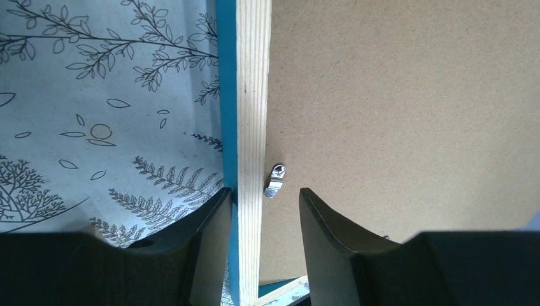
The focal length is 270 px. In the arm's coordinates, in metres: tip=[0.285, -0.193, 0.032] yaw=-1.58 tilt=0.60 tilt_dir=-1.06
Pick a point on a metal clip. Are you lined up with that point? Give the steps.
Metal clip: at (278, 171)
Spot straight below the gripper: (259, 181)
Error right in the image ≈ 0.017 m
Error up in the image ≈ -0.005 m, ignoring height (the point only appears above the landing spot because of the viewpoint)
Image right, in the arm's axes = (cos(yaw), sin(yaw)) = (cos(-1.58), sin(-1.58)) = (-0.009, -1.000)
Image up, in the arm's axes = (-sin(yaw), cos(yaw)) = (1.000, -0.009)
Move = error right × image right + error up × image up = 0.017 × (-0.009, -1.000) + (-0.005) × (1.000, -0.009) = (-0.005, -0.017) m
New position = tip + move = (0.285, -0.193) + (-0.005, -0.017) = (0.280, -0.210) m
Length of the move = √((-0.005)² + (-0.017)²) = 0.018 m
Lined up (within 0.02 m)? 0.018 < 0.02, so yes
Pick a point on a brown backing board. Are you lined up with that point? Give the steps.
Brown backing board: at (404, 123)
Spot straight below the gripper: (259, 181)
Error right in the image ≈ 0.130 m
Error up in the image ≈ 0.001 m
Image right, in the arm's axes = (cos(yaw), sin(yaw)) = (cos(-1.58), sin(-1.58)) = (-0.009, -1.000)
Image up, in the arm's axes = (-sin(yaw), cos(yaw)) = (1.000, -0.009)
Move = error right × image right + error up × image up = 0.130 × (-0.009, -1.000) + 0.001 × (1.000, -0.009) = (0.000, -0.130) m
New position = tip + move = (0.285, -0.193) + (0.000, -0.130) = (0.285, -0.323) m
Length of the move = √(0.000² + (-0.130)²) = 0.130 m
Lined up (within 0.02 m)? 0.130 ≥ 0.02, so no
